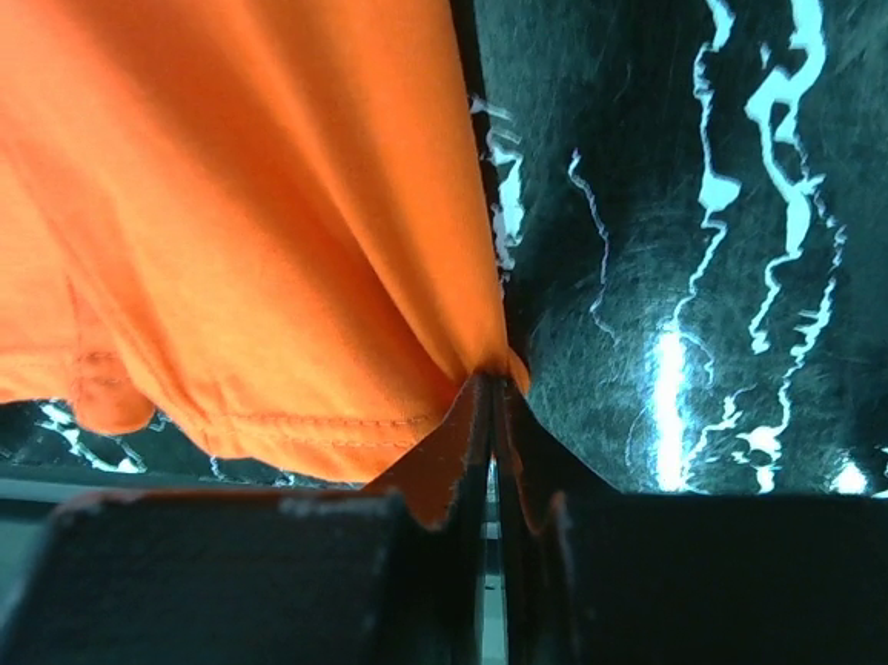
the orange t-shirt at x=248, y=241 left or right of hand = left
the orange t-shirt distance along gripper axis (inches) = 0.5
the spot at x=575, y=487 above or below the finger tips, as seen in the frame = below
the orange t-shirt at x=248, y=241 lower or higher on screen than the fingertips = higher
